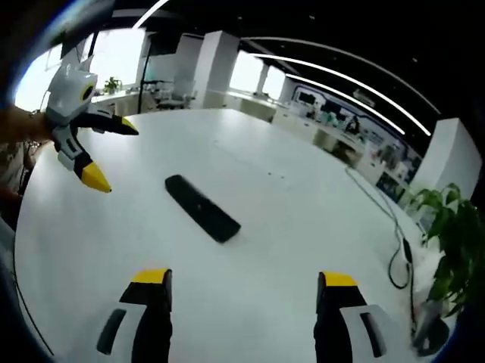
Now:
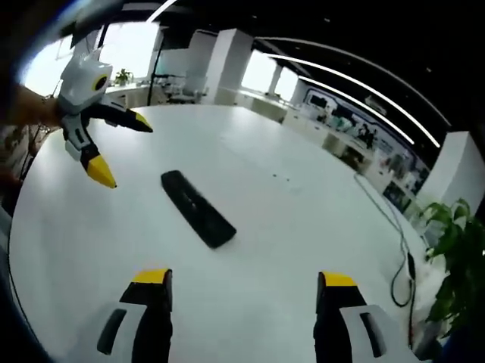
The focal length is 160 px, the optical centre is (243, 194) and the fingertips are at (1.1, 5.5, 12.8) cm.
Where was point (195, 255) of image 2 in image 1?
[200, 252]
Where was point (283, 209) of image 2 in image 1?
[281, 204]
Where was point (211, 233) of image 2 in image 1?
[216, 229]
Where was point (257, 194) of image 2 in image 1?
[255, 192]
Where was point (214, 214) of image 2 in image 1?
[219, 212]
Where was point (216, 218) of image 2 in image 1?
[221, 216]
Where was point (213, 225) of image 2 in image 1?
[218, 223]
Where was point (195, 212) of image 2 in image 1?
[200, 211]
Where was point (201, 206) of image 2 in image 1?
[206, 206]
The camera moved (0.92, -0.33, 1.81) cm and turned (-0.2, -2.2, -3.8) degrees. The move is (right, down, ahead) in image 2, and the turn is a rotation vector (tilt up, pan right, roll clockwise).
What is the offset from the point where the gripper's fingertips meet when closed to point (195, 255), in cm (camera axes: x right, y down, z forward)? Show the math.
In image 1: (200, 252)
Lens distortion: too large to triangulate
Depth by eye ≈ 16.8 cm
Right of the camera ≈ -5.6 cm
Down from the camera ≈ 7.1 cm
Offset = (right, down, depth) − fingertips = (-5.6, 7.1, 16.8) − (1.1, 5.5, 12.8) = (-6.7, 1.6, 4.0) cm
Between the fingers? no
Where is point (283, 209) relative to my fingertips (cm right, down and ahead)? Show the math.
In image 1: (281, 204)
Lens distortion: small
Corrected for the turn = (281, 204) rotated by (0.2, 2.2, 3.8) degrees = (287, 206)
Parallax in x = 287 − 283 = 4 px, too small to triangulate
Depth by eye ≈ 27.8 cm
Right of the camera ≈ 7.1 cm
Down from the camera ≈ 2.6 cm
Offset = (right, down, depth) − fingertips = (7.1, 2.6, 27.8) − (1.1, 5.5, 12.8) = (6.0, -2.9, 15.0) cm
Between the fingers? no
